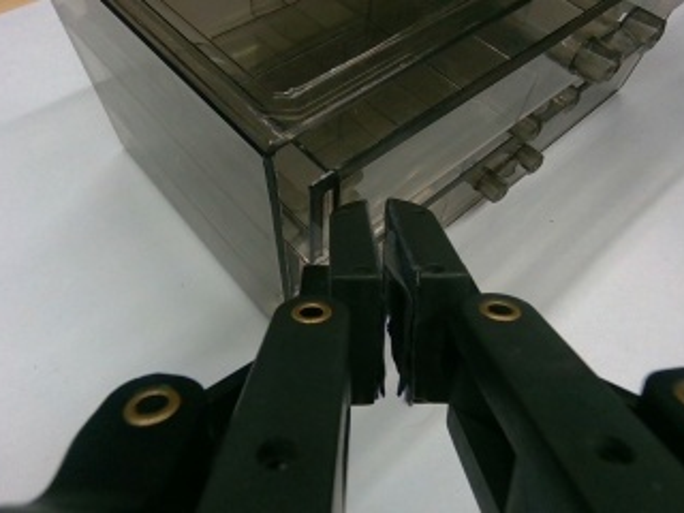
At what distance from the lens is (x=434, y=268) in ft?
0.267

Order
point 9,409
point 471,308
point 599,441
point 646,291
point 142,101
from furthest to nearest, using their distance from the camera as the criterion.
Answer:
point 646,291 > point 9,409 > point 142,101 > point 471,308 > point 599,441

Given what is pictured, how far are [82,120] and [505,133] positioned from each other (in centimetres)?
20.1

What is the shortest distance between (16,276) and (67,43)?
151 mm

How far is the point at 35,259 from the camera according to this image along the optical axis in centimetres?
19.1

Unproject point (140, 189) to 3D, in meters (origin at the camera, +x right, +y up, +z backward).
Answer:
(-0.092, 0.031, -0.211)

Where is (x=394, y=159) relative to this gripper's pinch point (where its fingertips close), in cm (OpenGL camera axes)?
(0.8, 2.0, -0.9)

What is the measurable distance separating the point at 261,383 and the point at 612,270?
19.2cm

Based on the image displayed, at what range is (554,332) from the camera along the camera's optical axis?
0.069 metres

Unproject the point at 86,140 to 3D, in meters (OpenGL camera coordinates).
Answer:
(-0.124, 0.057, -0.225)

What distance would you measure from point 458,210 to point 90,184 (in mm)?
166

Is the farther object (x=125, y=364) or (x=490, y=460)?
(x=125, y=364)

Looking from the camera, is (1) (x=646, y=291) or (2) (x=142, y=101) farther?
(1) (x=646, y=291)

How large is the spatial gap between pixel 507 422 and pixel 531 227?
0.168 m

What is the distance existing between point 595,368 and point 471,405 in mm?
129

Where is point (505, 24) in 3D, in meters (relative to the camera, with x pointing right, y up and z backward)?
(0.044, 0.063, -0.124)

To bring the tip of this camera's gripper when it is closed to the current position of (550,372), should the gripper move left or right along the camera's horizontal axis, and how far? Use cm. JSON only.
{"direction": "right", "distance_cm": 2.2}

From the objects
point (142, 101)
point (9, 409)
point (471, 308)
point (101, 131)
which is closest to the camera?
point (471, 308)

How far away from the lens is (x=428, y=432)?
163 mm

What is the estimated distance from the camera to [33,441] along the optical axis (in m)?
0.155

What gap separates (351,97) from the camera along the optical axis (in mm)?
98

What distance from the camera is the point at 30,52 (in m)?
0.256

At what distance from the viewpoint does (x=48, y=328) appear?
176 millimetres

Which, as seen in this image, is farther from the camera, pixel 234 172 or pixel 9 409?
pixel 9 409

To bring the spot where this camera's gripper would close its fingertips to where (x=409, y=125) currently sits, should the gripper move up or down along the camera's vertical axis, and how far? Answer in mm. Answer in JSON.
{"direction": "up", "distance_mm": 26}

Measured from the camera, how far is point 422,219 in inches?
3.93

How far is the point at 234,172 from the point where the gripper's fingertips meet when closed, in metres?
0.034
